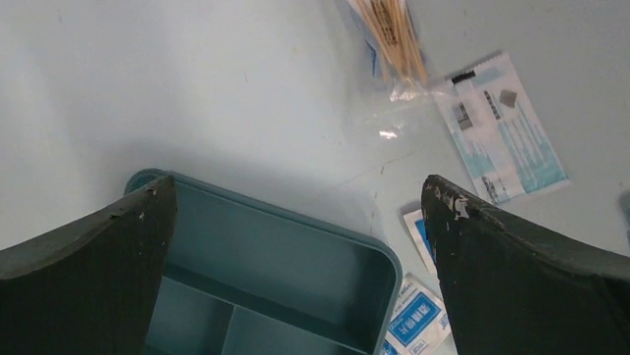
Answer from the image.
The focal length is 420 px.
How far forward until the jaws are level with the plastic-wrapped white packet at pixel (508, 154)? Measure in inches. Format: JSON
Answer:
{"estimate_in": 3.9}
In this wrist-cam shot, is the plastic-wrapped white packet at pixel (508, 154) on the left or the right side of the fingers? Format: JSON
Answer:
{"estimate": "right"}
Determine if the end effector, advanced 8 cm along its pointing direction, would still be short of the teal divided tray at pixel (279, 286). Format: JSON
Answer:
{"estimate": false}
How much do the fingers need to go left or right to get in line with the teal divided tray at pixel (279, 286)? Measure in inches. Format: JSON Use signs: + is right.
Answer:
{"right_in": -0.6}
